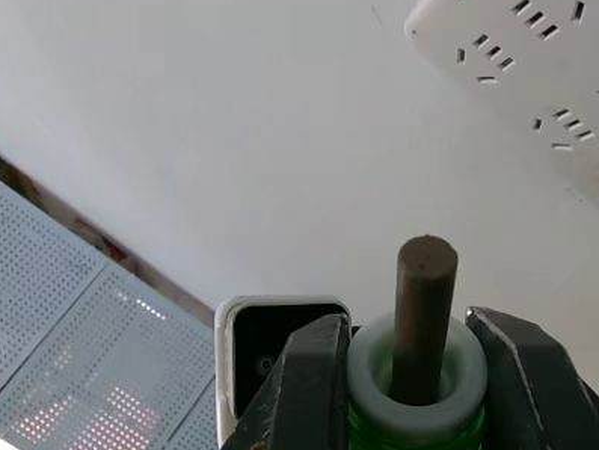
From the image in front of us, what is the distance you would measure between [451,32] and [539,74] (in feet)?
0.110

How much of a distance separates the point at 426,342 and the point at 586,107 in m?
0.153

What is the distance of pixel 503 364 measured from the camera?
77 millimetres

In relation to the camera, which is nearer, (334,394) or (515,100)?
(334,394)

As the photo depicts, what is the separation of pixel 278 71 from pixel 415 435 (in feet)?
0.989

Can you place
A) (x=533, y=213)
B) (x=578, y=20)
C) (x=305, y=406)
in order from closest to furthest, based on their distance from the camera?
(x=305, y=406) < (x=578, y=20) < (x=533, y=213)

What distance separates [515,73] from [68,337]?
4.285 feet

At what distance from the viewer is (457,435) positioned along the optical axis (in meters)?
0.079

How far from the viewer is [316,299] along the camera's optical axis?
0.210 m

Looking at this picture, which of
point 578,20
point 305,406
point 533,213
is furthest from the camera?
point 533,213

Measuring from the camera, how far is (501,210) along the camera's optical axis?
0.327 meters

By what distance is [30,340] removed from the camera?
4.285 ft

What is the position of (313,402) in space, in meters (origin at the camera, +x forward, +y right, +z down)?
(0.071, 0.002, 0.022)

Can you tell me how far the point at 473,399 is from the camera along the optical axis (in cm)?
7.7

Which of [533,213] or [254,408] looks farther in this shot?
[533,213]

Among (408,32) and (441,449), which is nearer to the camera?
(441,449)

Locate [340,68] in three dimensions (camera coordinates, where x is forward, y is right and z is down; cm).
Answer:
(31.3, 2.2, -8.1)

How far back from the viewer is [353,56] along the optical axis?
0.297 metres

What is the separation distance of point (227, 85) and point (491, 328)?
0.351 meters

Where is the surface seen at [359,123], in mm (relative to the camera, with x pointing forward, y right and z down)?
(345, 35, -58)

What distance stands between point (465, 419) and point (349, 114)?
0.921 feet

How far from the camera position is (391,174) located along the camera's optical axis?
14.66 inches

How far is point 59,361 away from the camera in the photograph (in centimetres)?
132.3
